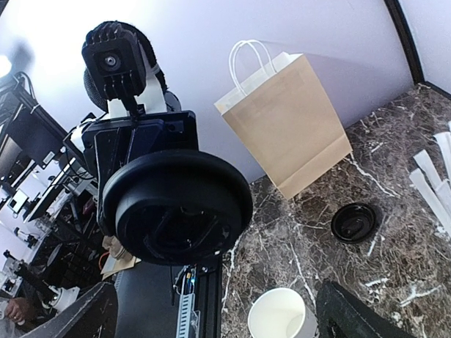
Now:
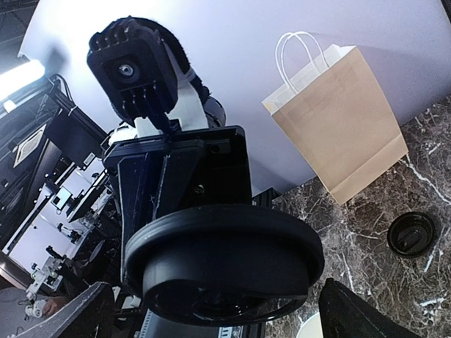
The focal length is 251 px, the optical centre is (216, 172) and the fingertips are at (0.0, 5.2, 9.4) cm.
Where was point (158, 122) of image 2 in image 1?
[128, 104]
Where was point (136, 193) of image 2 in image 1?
[110, 156]
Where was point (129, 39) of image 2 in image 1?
[116, 38]
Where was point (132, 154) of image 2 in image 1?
[106, 128]
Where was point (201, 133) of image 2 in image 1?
[161, 115]
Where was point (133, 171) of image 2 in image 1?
[107, 140]
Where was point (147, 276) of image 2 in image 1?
[120, 208]
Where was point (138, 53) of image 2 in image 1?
[121, 48]
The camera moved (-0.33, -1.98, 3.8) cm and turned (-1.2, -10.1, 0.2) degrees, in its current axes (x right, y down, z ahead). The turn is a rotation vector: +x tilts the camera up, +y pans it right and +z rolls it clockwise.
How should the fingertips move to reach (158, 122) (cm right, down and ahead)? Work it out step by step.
In image 1: (128, 104)
Lens distortion: too large to triangulate
Estimated depth ≈ 15.3 cm
Right of the camera = (x − centre x) × depth ÷ focal length = (158 − 216) × 15.3 ÷ 251 = -3.5 cm
Down from the camera = (y − centre y) × depth ÷ focal length = (122 − 172) × 15.3 ÷ 251 = -3.0 cm
From the fingertips = (right, down, depth) − fingertips = (-3.5, -3.0, 15.3) − (0.0, 5.2, 9.4) = (-3.5, -8.2, 5.9) cm
Between the fingers? no
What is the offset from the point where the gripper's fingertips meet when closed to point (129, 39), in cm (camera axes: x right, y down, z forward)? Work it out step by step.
In image 1: (116, 38)
Lens distortion: too large to triangulate
Estimated depth ≈ 10.2 cm
Right of the camera ≈ -4.1 cm
Down from the camera ≈ -6.2 cm
From the fingertips = (right, down, depth) − fingertips = (-4.1, -6.2, 10.2) − (0.0, 5.2, 9.4) = (-4.1, -11.4, 0.8) cm
Between the fingers? no
